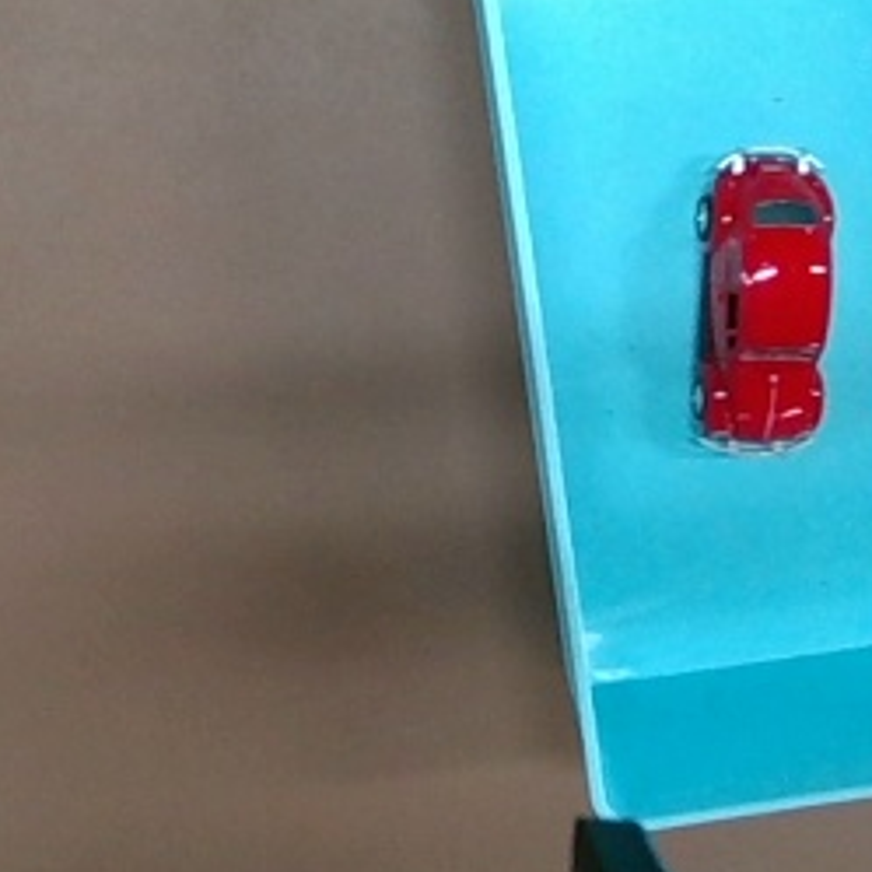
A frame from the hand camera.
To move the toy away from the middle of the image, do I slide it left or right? right
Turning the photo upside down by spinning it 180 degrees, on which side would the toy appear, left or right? left
